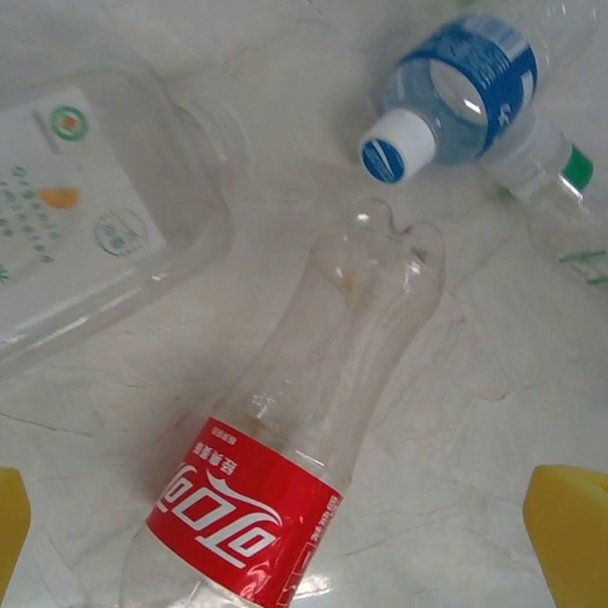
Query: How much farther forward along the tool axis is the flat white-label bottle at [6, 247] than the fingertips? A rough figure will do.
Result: About 8 centimeters
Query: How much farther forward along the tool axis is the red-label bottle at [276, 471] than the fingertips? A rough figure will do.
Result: About 6 centimeters
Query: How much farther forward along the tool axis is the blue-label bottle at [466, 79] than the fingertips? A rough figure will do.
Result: About 18 centimeters
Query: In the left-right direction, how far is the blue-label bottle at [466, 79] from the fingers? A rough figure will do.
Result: 9 centimeters right
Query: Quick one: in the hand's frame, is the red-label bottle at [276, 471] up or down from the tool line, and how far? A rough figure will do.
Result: 6 centimeters down
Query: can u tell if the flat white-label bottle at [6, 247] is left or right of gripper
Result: Left
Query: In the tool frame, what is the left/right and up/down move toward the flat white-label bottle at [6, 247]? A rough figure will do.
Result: 8 centimeters left, then 2 centimeters up
